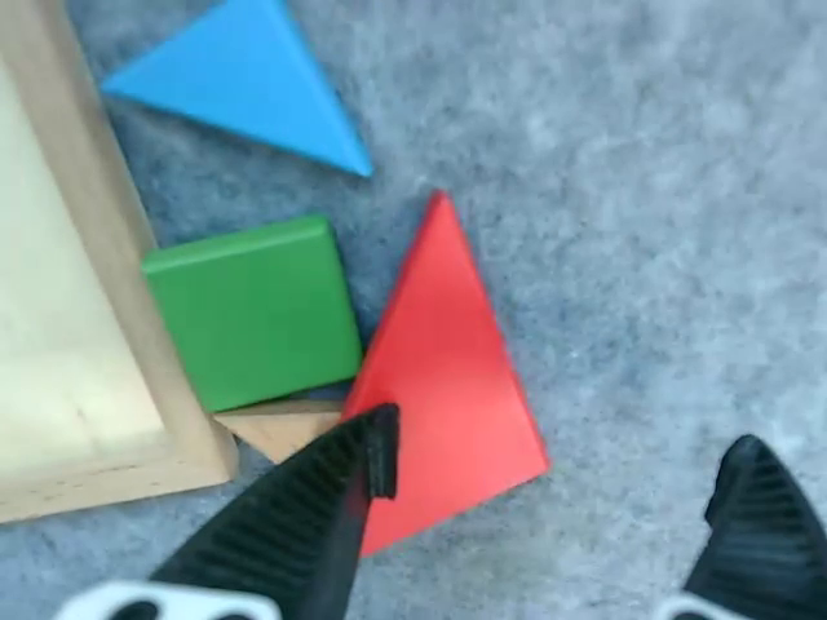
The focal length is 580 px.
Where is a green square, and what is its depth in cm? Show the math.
Pixel: (252, 311)
Opposite edges: (171, 336), (349, 292)
Span in pixels = √((349 − 171)² + (336 − 292)²) = 183 px
True span ≈ 3.6 cm
Distance = focal length × true span ÷ span in pixels = 580 × 3.6 ÷ 183 = 11.4 cm
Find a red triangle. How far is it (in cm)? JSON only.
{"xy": [446, 375], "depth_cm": 12.0}
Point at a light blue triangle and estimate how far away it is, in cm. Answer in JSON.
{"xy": [247, 84], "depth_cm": 9.3}
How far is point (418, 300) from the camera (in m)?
0.11
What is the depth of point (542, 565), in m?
0.15
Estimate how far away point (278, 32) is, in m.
0.09
